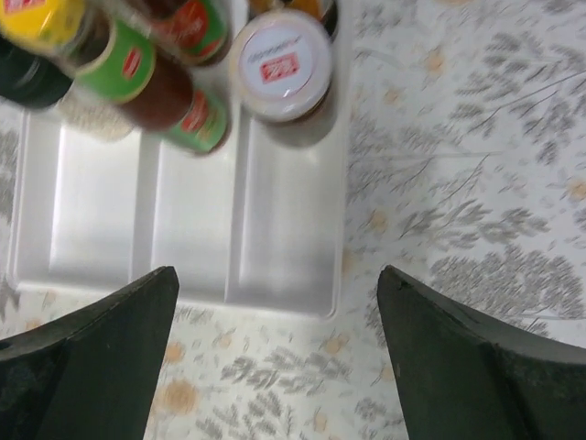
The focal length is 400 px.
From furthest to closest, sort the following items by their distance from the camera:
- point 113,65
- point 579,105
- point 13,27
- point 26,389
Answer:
point 579,105
point 113,65
point 13,27
point 26,389

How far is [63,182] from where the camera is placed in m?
0.35

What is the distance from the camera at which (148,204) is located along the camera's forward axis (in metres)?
0.34

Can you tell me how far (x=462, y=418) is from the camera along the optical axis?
0.08 metres

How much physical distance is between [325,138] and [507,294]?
182 mm

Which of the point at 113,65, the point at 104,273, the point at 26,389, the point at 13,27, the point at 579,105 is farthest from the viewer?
the point at 104,273

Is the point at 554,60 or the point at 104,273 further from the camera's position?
the point at 104,273

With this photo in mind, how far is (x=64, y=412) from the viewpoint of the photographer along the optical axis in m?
0.07

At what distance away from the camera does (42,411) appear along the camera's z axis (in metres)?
0.06

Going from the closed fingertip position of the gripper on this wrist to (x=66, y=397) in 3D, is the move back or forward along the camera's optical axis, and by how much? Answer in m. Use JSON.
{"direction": "back", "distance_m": 0.077}

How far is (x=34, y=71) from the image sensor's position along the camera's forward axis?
236 mm

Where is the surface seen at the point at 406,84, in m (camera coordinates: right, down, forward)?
(0.090, -0.107, 0.316)

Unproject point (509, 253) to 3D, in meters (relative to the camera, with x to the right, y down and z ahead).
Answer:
(0.162, 0.025, 0.300)

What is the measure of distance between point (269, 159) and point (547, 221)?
215 mm

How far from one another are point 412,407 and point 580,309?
0.25 meters

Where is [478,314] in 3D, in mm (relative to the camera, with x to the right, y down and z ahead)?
(45, 23, 97)

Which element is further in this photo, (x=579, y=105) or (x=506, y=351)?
(x=579, y=105)

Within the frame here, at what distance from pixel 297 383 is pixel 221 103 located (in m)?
0.24

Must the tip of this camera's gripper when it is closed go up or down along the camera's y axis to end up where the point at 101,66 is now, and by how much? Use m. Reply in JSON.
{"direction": "up", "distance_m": 0.091}

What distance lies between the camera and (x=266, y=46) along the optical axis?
0.753 ft

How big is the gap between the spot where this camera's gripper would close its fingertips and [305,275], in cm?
17.2

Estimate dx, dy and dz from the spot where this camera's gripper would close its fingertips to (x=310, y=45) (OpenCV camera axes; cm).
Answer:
(1.7, -11.9, 7.7)

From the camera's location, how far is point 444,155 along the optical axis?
0.31 metres

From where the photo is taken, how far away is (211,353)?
33.0cm

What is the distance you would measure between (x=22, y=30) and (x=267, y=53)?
12.3 centimetres
